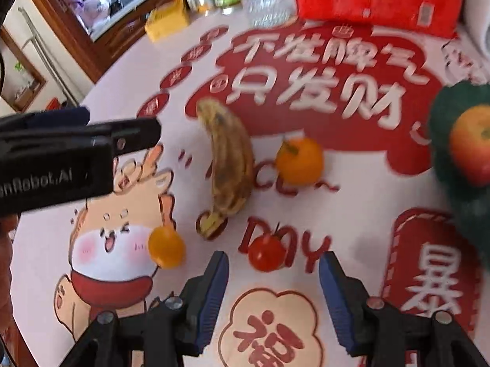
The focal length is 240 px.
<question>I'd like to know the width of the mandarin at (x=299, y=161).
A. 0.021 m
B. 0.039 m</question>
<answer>B</answer>
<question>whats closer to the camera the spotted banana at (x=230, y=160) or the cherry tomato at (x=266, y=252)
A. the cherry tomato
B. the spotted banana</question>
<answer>A</answer>
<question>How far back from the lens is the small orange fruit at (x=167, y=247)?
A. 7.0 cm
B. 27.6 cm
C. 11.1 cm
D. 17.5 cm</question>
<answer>D</answer>
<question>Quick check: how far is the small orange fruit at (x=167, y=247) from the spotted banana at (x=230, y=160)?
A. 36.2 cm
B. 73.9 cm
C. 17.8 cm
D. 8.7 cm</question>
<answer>D</answer>
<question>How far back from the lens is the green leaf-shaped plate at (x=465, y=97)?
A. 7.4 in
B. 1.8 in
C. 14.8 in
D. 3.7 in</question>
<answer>A</answer>
